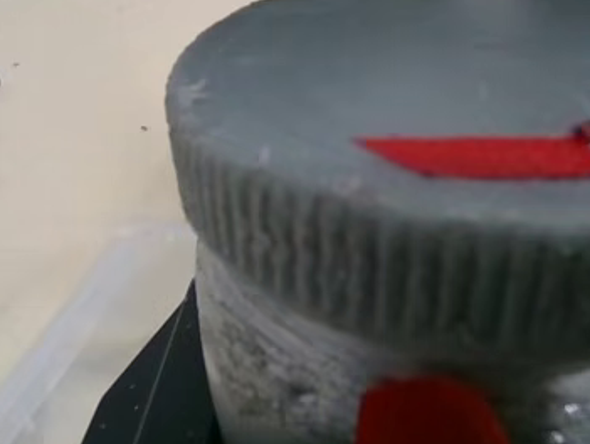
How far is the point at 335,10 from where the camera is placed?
6.2 cm

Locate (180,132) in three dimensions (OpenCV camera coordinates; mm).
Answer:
(-9, -7, 55)

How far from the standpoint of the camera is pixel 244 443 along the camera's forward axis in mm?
61

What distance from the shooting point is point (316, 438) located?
5.6 centimetres

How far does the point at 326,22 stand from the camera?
0.06 meters

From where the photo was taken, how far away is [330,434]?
5.5 centimetres

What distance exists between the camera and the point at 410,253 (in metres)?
0.05

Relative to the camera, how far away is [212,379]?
0.06 metres

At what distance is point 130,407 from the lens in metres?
0.07

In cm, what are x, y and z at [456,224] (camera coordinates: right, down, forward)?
(1.1, 0.0, 4.6)

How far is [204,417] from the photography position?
0.208ft

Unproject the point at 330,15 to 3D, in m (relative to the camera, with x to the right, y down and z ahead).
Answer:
(0.003, -0.019, 0.061)
